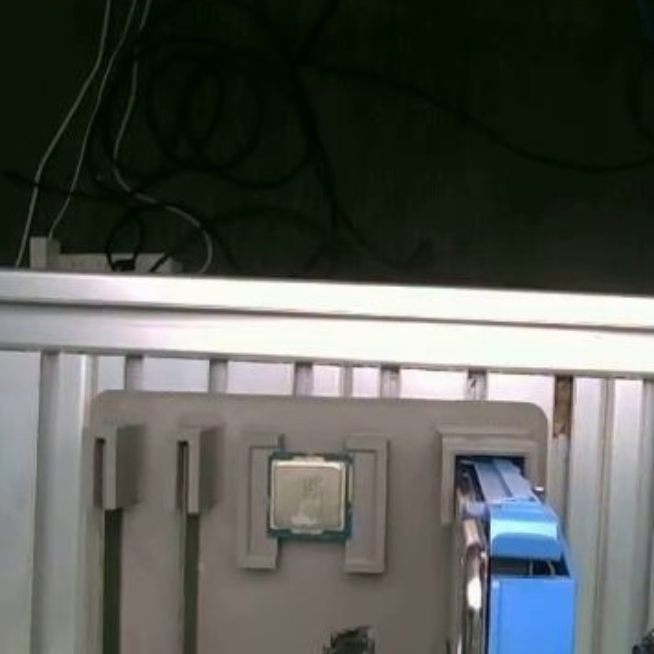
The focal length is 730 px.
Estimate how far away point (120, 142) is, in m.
1.185
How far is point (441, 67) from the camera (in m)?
1.158
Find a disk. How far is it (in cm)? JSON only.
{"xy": [513, 625], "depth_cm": 17.4}
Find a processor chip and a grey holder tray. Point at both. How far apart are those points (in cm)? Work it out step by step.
Processor chip: at (311, 495), depth ≈ 31.6 cm
Grey holder tray: at (190, 546), depth ≈ 32.1 cm
Difference across the image ≈ 6.0 cm
Depth difference = 32.1 − 31.6 = 0.5 cm
Straight-line distance = √(difference across the image² + depth difference²) = √(6.0² + 0.5²) = 6.0 cm
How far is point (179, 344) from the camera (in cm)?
33.6
